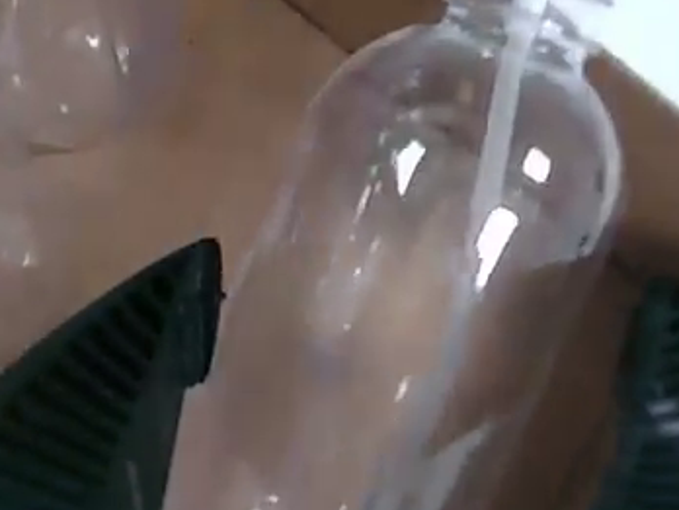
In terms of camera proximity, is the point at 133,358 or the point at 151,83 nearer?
the point at 133,358

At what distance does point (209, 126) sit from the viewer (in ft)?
0.58

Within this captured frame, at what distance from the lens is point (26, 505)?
0.09 m

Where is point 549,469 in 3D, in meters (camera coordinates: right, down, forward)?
(0.040, 0.040, 0.174)

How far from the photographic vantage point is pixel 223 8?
18.0 cm

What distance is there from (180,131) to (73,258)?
33 millimetres

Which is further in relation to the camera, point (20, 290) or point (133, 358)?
point (20, 290)

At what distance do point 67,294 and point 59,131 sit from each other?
0.03 metres

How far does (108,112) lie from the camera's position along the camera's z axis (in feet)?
0.56

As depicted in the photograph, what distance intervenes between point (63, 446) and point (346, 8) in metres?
0.10

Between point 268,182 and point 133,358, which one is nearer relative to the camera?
point 133,358

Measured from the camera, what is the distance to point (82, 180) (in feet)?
0.56

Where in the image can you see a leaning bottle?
(465, 159)

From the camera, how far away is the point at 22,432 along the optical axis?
0.10 meters

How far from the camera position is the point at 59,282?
0.17m

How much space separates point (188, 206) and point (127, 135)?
0.062ft

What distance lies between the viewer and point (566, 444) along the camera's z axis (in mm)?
175

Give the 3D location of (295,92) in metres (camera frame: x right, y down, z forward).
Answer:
(-0.009, -0.034, 0.181)
